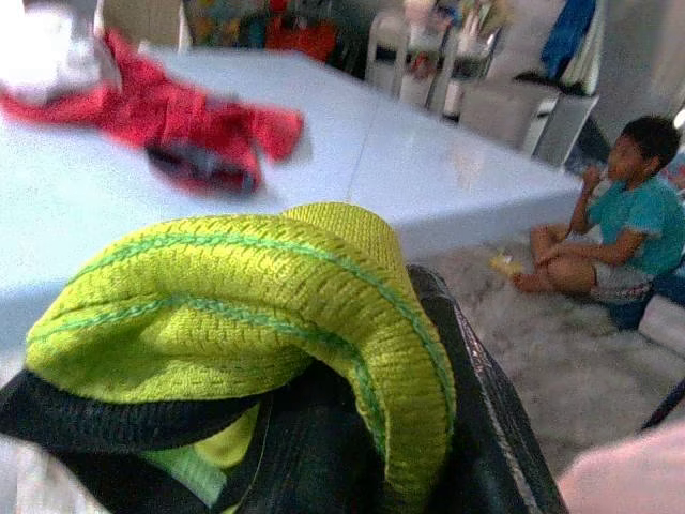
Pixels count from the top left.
Point (42, 142) closer than point (197, 419)?
A: Yes
B: No
B

I'm trying to figure out if point (286, 260) or point (122, 114) is closer to the camera. Which?
A: point (286, 260)
B: point (122, 114)
A

Relative to the camera, is point (35, 436) farther off than point (109, 31)?
A: No
B: Yes
A

Point (70, 327) is how far from the camera?
A: 58 mm
B: 31 mm
C: 108 mm
D: 203 mm
A

